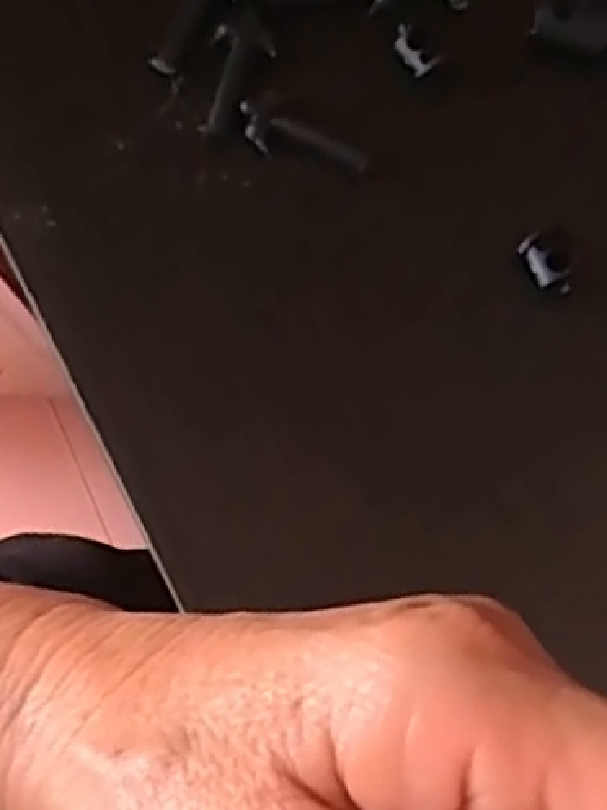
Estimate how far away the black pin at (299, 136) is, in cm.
24.3
